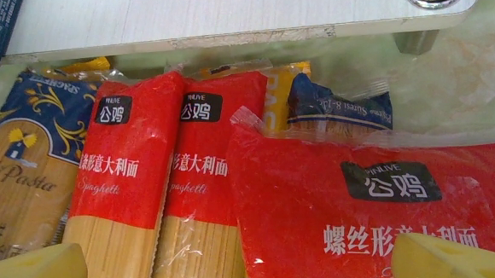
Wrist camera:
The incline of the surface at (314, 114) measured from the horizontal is 13 deg.
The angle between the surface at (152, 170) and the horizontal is 24 deg.
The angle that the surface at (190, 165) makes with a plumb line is 84 deg.
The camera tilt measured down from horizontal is 69 deg.
